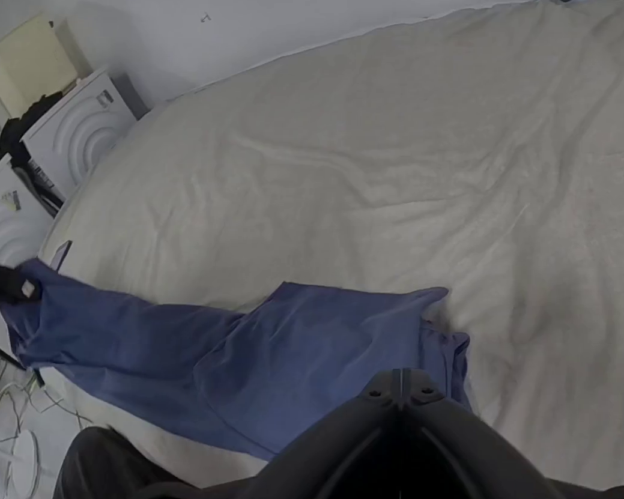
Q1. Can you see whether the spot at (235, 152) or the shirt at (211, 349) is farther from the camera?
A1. the spot at (235, 152)

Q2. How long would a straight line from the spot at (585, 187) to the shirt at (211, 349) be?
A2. 16.8 inches

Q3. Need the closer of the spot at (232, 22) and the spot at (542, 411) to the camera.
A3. the spot at (542, 411)

